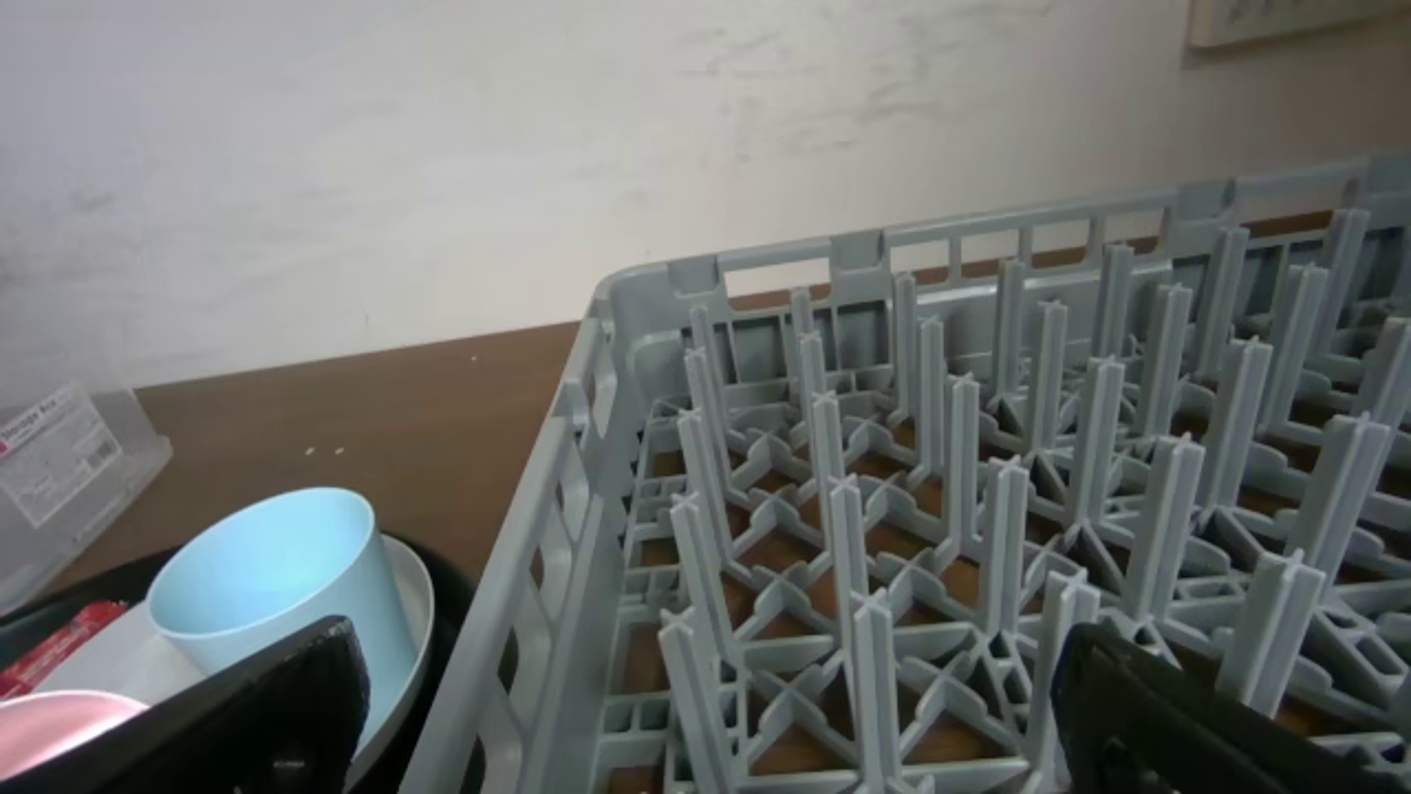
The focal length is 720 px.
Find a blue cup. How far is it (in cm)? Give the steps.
Position in the image: (287, 565)
Opposite edges: (184, 549), (409, 628)
Apparent span = √((409 - 184)² + (628 - 549)²) = 238 px
Real span ≈ 8.5 cm
Depth = focal length × real span / apparent span = 720 × 8.5 / 238 = 25.7 cm
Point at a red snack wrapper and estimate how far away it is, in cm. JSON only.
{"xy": [80, 629], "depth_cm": 37.0}
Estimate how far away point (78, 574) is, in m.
0.437
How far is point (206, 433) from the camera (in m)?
0.579
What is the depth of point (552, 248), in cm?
61.6
